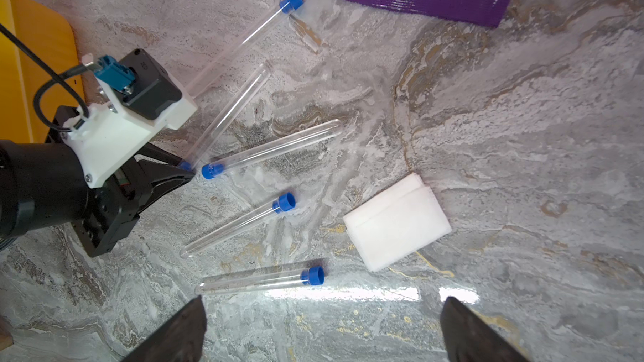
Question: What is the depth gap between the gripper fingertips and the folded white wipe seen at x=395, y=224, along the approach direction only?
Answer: 4 in

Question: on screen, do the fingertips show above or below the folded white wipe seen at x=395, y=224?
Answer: below

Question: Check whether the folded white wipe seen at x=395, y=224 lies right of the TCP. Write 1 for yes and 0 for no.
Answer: 1

